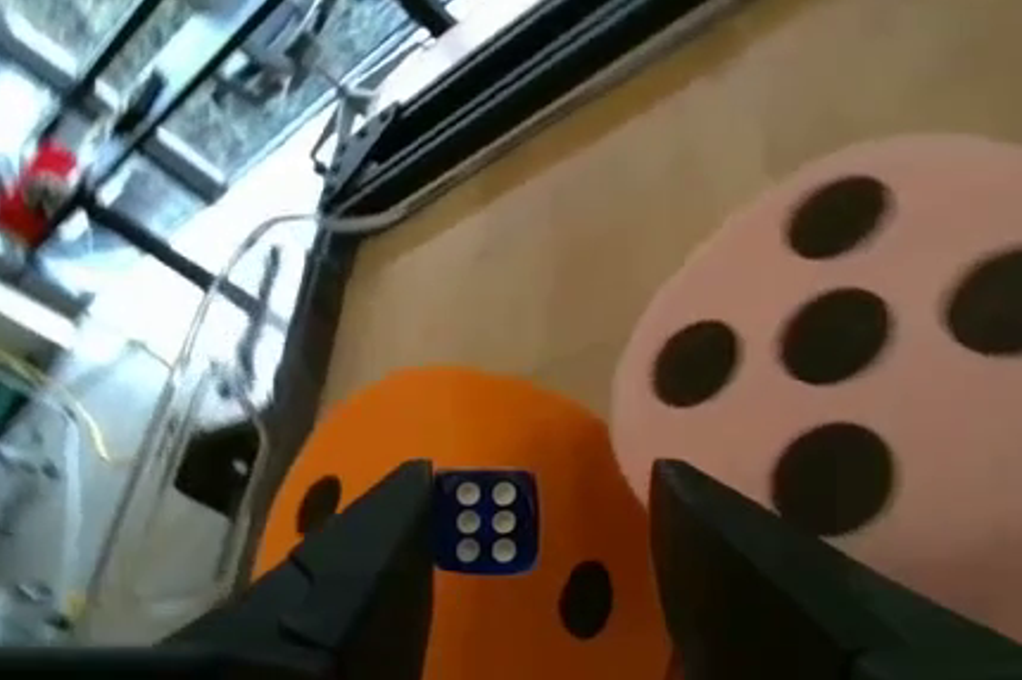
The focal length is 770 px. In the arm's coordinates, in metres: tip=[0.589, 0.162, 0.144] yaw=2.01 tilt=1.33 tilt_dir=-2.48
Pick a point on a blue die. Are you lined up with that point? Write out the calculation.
Blue die: pixel (481, 555)
Spot straight below the gripper: (534, 495)
Offset right in the image ≈ -0.006 m
Offset up in the image ≈ -0.010 m
Image right, in the arm's axes = (cos(yaw), sin(yaw)) = (cos(2.01), sin(2.01)) = (-0.425, 0.905)
Image up, in the arm's axes = (-sin(yaw), cos(yaw)) = (-0.905, -0.425)
Move = offset right · image right + offset up · image up = -0.006 · (-0.425, 0.905) + (-0.010) · (-0.905, -0.425) = (0.012, -0.001) m
New position = tip + move = (0.589, 0.162) + (0.012, -0.001) = (0.601, 0.161) m
Length of the move = √(0.012² + (-0.001)²) = 0.012 m
Lined up (within 0.02 m)? 0.012 < 0.02, so yes
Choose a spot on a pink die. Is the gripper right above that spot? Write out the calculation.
Pink die: pixel (932, 400)
Spot straight below the gripper: (534, 495)
Offset right in the image ≈ 0.050 m
Offset up in the image ≈ 0.005 m
Image right, in the arm's axes = (cos(yaw), sin(yaw)) = (cos(2.01), sin(2.01)) = (-0.425, 0.905)
Image up, in the arm's axes = (-sin(yaw), cos(yaw)) = (-0.905, -0.425)
Move = offset right · image right + offset up · image up = 0.050 · (-0.425, 0.905) + 0.005 · (-0.905, -0.425) = (-0.026, 0.043) m
New position = tip + move = (0.589, 0.162) + (-0.026, 0.043) = (0.563, 0.205) m
Length of the move = √((-0.026)² + 0.043²) = 0.050 m
Lined up (within 0.02 m)? 0.050 ≥ 0.02, so no
